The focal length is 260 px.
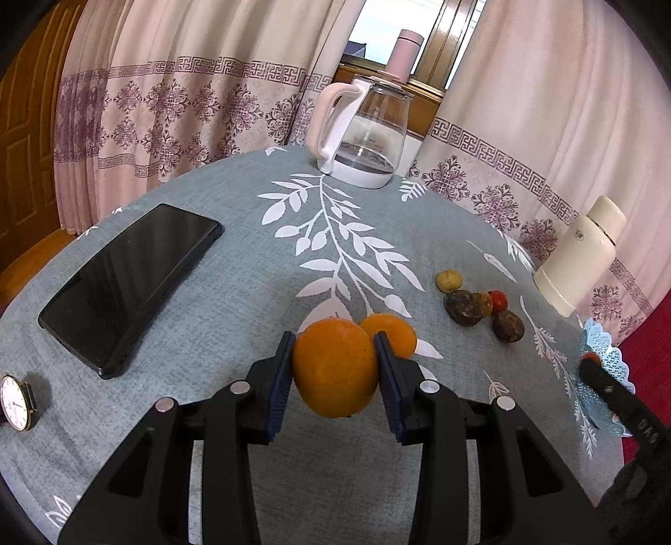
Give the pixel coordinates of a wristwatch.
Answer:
(15, 403)

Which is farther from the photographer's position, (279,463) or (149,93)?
(149,93)

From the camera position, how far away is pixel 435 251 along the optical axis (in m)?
0.322

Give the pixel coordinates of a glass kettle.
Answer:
(365,130)

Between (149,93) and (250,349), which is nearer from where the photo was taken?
(250,349)

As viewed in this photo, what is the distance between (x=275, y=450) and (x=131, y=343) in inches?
3.90

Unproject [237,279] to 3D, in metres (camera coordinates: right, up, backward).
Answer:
(-0.072, -0.004, -0.184)

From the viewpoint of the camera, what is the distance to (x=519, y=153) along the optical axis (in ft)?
1.473

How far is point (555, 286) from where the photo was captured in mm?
358

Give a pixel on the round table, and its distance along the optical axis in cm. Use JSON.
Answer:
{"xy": [252, 268], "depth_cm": 19.7}

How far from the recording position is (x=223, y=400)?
0.068 m

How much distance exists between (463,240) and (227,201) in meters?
0.355

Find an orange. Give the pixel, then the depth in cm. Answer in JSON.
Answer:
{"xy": [336, 367], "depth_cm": 9.3}

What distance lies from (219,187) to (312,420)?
0.846 feet

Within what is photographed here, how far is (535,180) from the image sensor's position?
0.454 metres

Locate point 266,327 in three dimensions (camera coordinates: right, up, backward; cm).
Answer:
(-4.3, -3.4, -16.3)

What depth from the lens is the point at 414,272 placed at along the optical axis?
0.269 metres

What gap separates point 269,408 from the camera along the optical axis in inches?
2.70

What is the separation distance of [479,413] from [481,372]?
155mm

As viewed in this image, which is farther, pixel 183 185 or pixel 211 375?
pixel 183 185

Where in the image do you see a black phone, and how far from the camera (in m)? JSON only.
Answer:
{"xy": [130, 281], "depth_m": 0.133}

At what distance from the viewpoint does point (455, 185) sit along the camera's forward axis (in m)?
0.562
